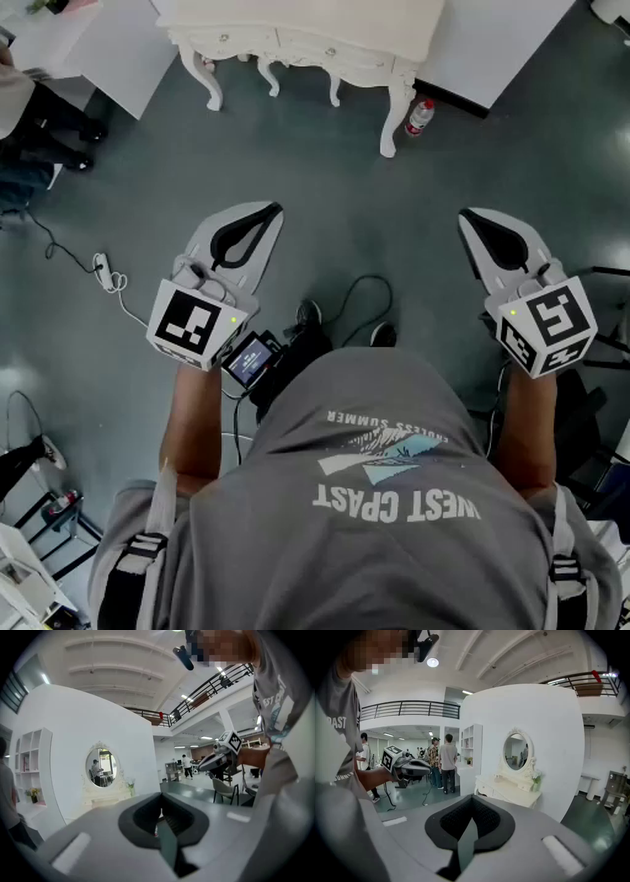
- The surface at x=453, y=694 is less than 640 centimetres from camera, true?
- Yep.
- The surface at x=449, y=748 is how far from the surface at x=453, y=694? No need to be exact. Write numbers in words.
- Three hundred ninety-one centimetres.
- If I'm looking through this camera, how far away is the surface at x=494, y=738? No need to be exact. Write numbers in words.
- One hundred fifty-two centimetres.
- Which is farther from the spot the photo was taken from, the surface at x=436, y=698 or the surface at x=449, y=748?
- The surface at x=436, y=698.
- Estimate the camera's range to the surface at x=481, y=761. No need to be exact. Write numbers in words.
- Two hundred centimetres.
